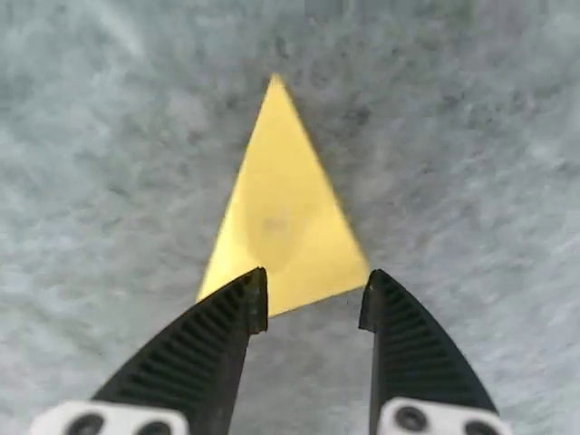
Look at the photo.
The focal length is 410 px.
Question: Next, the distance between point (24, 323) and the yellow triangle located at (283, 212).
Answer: 11.2 centimetres

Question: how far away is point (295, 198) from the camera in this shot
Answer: 12.9 centimetres

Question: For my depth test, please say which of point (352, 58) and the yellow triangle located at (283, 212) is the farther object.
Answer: the yellow triangle located at (283, 212)

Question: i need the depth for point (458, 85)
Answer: 11.1 centimetres

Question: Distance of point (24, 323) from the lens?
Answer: 15.7 centimetres

